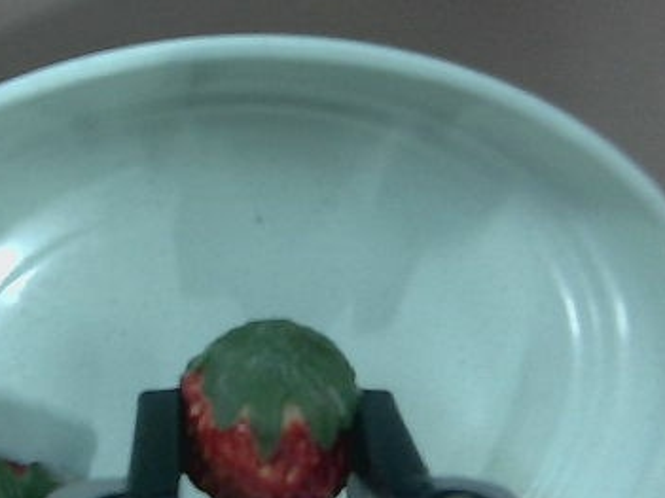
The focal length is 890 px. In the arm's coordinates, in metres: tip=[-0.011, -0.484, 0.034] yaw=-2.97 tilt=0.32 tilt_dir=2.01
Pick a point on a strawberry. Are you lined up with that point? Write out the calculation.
Strawberry: pixel (271, 389)
Spot straight below the gripper: (268, 439)
Offset right in the picture: about -0.002 m
Offset up in the picture: about 0.021 m
Picture right, in the arm's axes = (cos(yaw), sin(yaw)) = (cos(-2.97), sin(-2.97)) = (-0.985, -0.171)
Picture up, in the arm's axes = (-sin(yaw), cos(yaw)) = (0.171, -0.985)
Move = offset right * picture right + offset up * picture up = -0.002 * (-0.985, -0.171) + 0.021 * (0.171, -0.985) = (0.006, -0.020) m
New position = tip + move = (-0.011, -0.484) + (0.006, -0.020) = (-0.005, -0.504) m
Distance to move = sqrt(0.006^2 + (-0.020)^2) = 0.021 m
Lined up (within 0.02 m)? 0.021 >= 0.02, so no
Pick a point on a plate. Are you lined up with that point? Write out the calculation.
Plate: pixel (23, 266)
Spot straight below the gripper: (268, 439)
Offset right in the picture: about -0.042 m
Offset up in the picture: about 0.028 m
Picture right, in the arm's axes = (cos(yaw), sin(yaw)) = (cos(-2.97), sin(-2.97)) = (-0.985, -0.171)
Picture up, in the arm's axes = (-sin(yaw), cos(yaw)) = (0.171, -0.985)
Move = offset right * picture right + offset up * picture up = -0.042 * (-0.985, -0.171) + 0.028 * (0.171, -0.985) = (0.046, -0.020) m
New position = tip + move = (-0.011, -0.484) + (0.046, -0.020) = (0.035, -0.504) m
Distance to move = sqrt(0.046^2 + (-0.020)^2) = 0.050 m
Lined up (within 0.02 m)? 0.050 >= 0.02, so no
